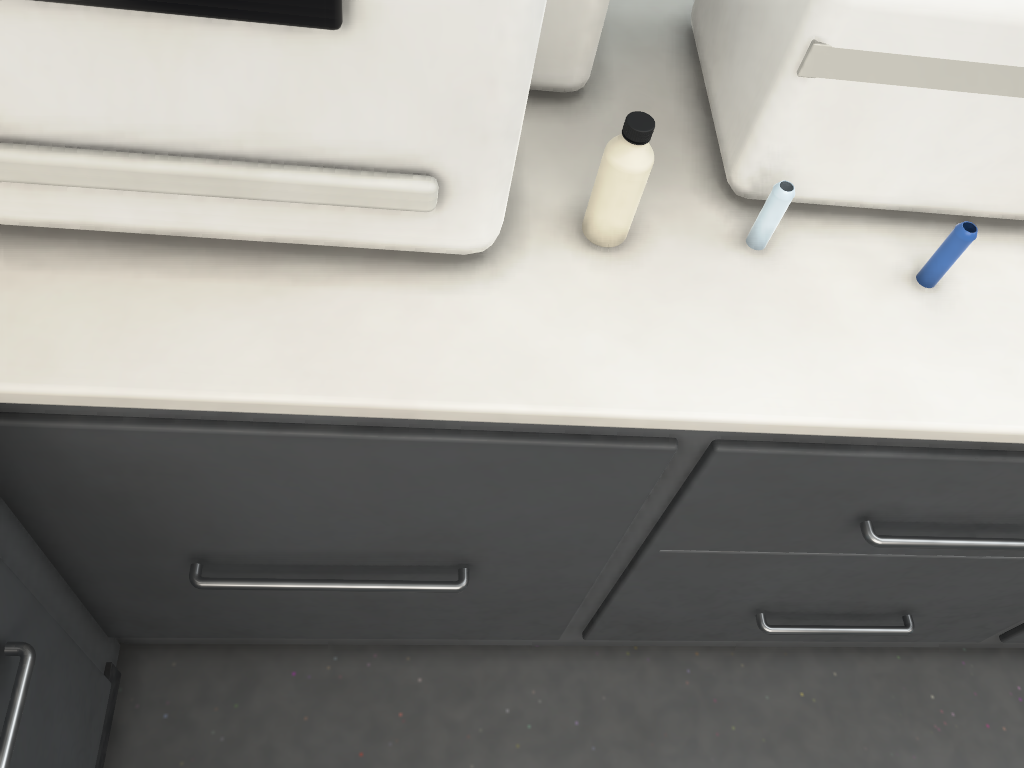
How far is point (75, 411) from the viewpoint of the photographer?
36.12 inches

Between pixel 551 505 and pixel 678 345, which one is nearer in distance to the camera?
pixel 678 345

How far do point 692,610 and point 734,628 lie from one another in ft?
0.47

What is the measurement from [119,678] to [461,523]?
78.1cm

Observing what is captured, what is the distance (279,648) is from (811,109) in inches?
48.94

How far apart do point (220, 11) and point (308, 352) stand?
32.1cm

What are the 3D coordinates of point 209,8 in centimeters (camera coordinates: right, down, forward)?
(-22.3, -27.7, 66.4)

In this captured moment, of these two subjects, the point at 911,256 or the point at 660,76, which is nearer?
the point at 911,256

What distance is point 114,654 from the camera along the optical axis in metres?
1.53

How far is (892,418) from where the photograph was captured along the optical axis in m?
0.93

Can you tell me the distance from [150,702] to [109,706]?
6.8 cm

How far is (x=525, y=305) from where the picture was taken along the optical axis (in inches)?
37.08

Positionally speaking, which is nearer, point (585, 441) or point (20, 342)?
point (20, 342)

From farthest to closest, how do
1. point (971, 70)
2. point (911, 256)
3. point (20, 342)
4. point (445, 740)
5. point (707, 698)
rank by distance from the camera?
1. point (707, 698)
2. point (445, 740)
3. point (911, 256)
4. point (971, 70)
5. point (20, 342)

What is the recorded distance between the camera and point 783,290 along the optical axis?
1005mm

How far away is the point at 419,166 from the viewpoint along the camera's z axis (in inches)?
32.55

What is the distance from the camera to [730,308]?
38.58 inches

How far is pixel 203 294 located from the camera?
0.89 metres

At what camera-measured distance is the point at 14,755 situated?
108.2 centimetres

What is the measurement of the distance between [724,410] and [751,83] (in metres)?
0.37

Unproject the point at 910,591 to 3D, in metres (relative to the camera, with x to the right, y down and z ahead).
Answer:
(0.640, 0.333, 1.446)

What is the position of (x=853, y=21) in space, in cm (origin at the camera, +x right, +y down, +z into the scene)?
(32.3, -34.3, 85.3)

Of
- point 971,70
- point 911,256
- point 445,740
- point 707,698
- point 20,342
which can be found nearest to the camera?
point 20,342
